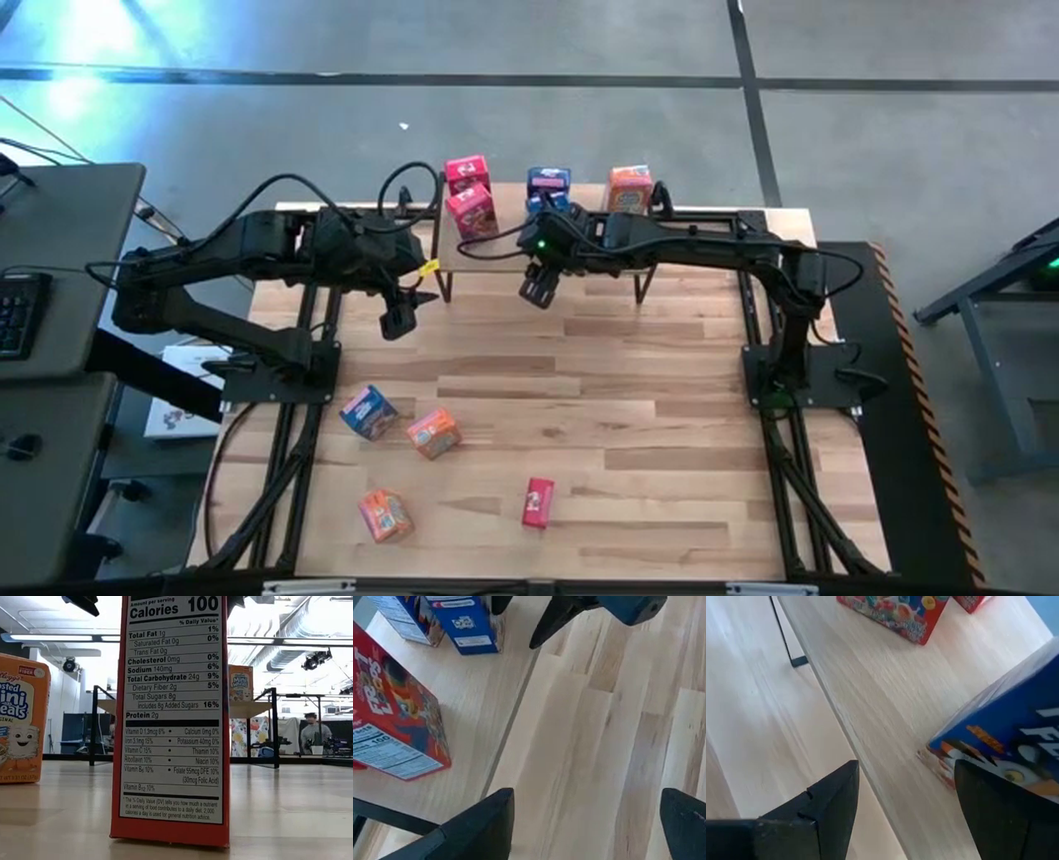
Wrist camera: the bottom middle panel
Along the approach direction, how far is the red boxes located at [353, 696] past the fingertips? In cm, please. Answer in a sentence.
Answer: In the gripper's forward direction, the gap from the tips to the red boxes located at [353, 696] measures 7.8cm.
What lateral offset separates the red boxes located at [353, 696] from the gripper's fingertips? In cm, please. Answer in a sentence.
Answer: I need to move sideways to line up with the red boxes located at [353, 696], and the move is 12.6cm left.
